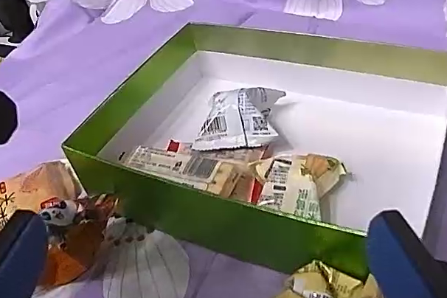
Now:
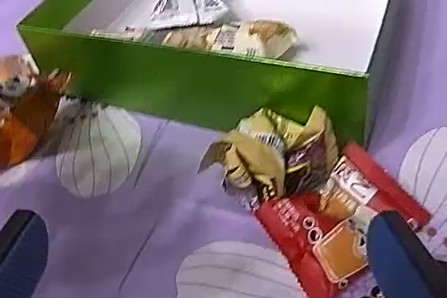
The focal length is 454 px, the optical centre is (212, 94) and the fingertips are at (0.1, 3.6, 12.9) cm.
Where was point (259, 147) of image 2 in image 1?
out of view
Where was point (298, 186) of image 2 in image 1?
out of view
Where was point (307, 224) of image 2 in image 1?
out of view
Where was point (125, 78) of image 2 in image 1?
[173, 208]
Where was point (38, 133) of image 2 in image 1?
[86, 263]
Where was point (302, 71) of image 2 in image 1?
[355, 232]
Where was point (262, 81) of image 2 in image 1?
[316, 234]
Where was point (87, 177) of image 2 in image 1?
out of view
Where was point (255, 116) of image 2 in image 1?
[308, 269]
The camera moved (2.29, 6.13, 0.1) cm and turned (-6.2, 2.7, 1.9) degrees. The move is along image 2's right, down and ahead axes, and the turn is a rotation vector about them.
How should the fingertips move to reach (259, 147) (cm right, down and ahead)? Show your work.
Same point in image 1: out of view, so can't triangulate
Depth ≈ 22.4 cm
Right of the camera = (x - centre x) × depth / focal length = (259 - 212) × 22.4 / 454 = 2.3 cm
Down from the camera = (y - centre y) × depth / focal length = (147 - 94) × 22.4 / 454 = 2.6 cm
From the fingertips = (right, down, depth) - fingertips = (2.3, 2.6, 22.4) - (0.1, 3.6, 12.9) = (2.2, -1.0, 9.5) cm
Would the fingertips close on that exact spot? no
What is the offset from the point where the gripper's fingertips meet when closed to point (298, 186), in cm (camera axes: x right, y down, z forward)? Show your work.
Same point in image 1: out of view, so can't triangulate
Depth ≈ 23.4 cm
Right of the camera ≈ 4.5 cm
Down from the camera ≈ 4.9 cm
From the fingertips = (right, down, depth) - fingertips = (4.5, 4.9, 23.4) - (0.1, 3.6, 12.9) = (4.4, 1.3, 10.5) cm
Would the fingertips close on that exact spot? no
